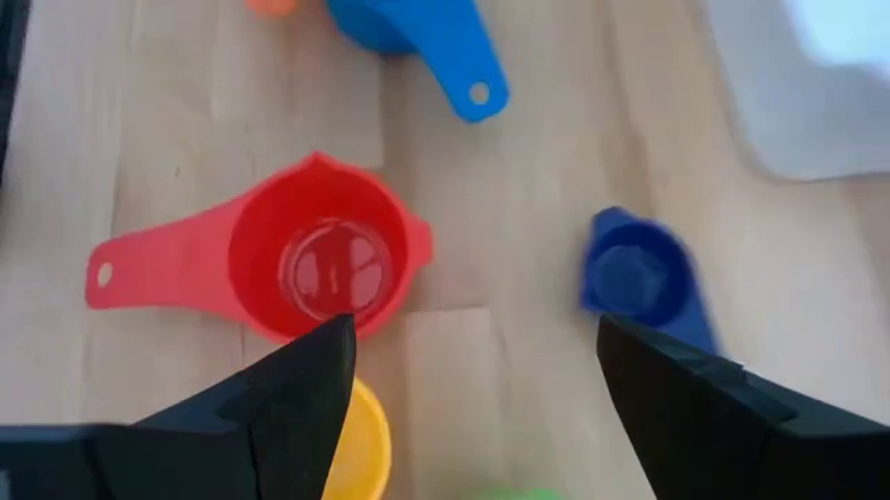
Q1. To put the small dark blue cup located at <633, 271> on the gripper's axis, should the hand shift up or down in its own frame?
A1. down

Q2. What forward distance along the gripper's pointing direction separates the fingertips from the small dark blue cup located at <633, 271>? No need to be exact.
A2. 11cm

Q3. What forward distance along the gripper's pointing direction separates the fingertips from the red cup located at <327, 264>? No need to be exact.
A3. 11cm

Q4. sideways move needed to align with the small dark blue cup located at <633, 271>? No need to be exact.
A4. right 8cm

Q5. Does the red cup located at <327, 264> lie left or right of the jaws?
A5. left

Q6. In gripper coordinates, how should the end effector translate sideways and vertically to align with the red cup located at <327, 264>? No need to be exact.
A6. left 7cm, down 3cm

